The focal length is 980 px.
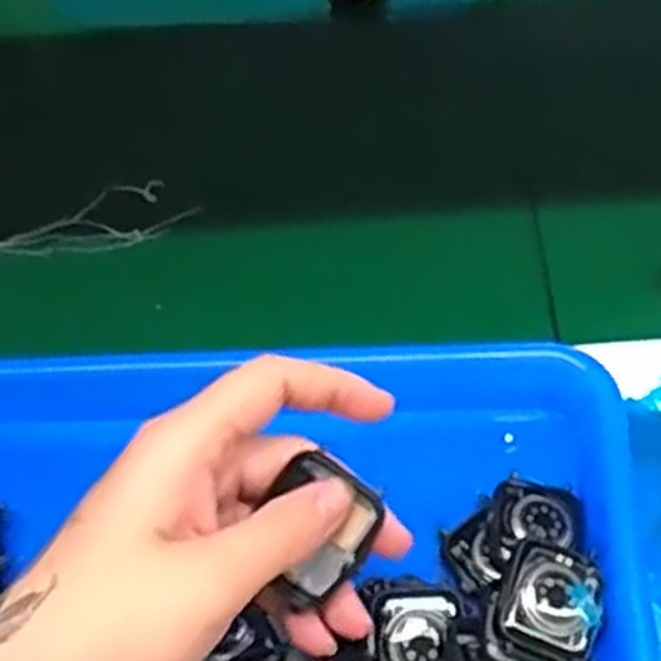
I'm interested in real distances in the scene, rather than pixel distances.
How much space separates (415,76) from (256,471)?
42.5cm

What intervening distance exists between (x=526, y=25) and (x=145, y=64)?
0.895 ft

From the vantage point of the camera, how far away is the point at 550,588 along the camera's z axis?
356 mm

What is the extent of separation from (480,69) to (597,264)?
0.240 metres

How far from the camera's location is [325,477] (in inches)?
12.80

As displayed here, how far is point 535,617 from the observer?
35.1 centimetres

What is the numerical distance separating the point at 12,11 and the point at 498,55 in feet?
1.169

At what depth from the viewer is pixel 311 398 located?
1.056 ft

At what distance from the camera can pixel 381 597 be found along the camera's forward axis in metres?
0.371

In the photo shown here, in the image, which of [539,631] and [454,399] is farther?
[454,399]

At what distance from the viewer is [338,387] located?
1.064 feet

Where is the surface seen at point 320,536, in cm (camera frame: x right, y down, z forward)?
(-0.2, 6.4, 31.1)

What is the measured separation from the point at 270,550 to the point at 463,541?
0.117 m

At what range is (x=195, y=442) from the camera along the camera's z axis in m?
0.303

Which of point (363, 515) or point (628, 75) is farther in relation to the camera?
point (628, 75)

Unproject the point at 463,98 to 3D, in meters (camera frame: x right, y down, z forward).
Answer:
(0.096, -0.166, 0.688)

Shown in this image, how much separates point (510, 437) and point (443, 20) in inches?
14.00

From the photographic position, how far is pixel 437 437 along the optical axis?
1.397ft

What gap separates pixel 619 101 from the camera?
70.1 cm

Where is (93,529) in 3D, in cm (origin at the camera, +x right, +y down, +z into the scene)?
(-6.6, 5.6, 28.9)

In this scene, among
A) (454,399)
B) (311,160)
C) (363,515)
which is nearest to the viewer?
(363,515)

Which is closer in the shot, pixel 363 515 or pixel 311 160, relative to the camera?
pixel 363 515

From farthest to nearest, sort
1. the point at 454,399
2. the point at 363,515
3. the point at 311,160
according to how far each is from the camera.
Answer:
the point at 311,160, the point at 454,399, the point at 363,515
